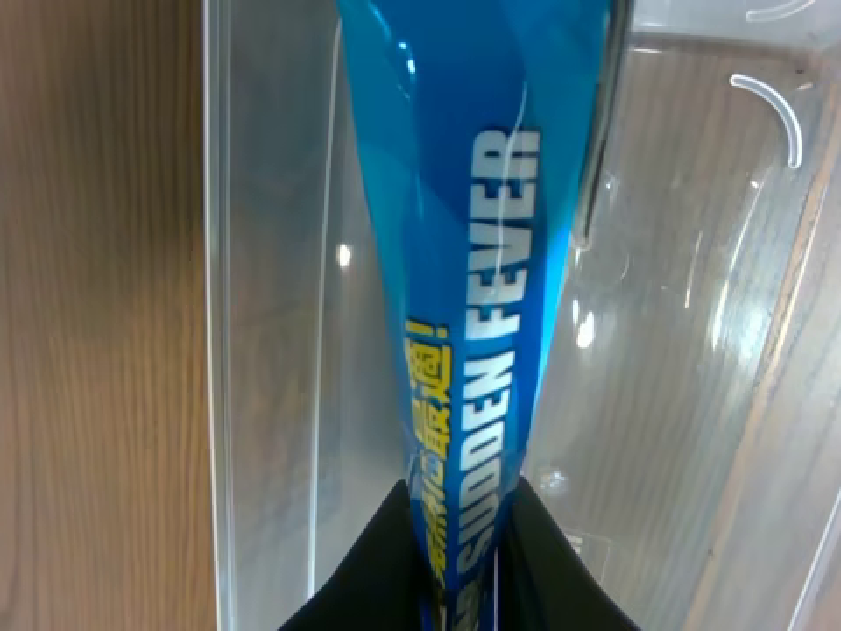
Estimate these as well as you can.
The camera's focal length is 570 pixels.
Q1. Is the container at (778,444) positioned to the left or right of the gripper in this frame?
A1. Right

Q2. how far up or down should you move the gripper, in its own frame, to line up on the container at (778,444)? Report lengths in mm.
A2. Down: 42 mm

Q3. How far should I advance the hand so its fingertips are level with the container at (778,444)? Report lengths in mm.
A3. ~75 mm

